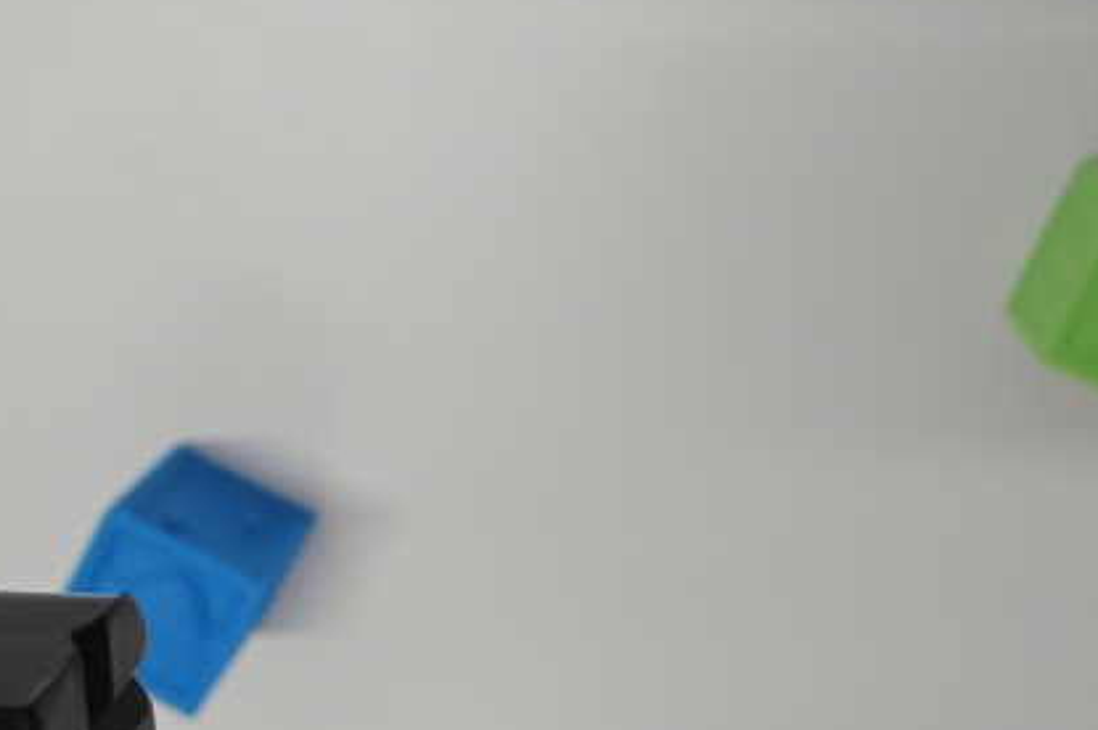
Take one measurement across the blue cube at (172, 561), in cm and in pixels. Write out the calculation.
Real span: about 5.8 cm
Opposite edges: (104, 513), (260, 623)
Span in pixels = sqrt((260 - 104)^2 + (623 - 513)^2) = 191 px
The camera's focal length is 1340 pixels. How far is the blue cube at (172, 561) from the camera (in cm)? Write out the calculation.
Distance from the camera = focal length * real span / span in pixels = 1340 * 5.8 / 191 = 40.7 cm
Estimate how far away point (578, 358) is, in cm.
44.8
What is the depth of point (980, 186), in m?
0.428
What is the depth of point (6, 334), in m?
0.452
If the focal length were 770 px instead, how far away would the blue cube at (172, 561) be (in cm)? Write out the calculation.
Distance from the camera = focal length * real span / span in pixels = 770 * 5.8 / 191 = 23.4 cm
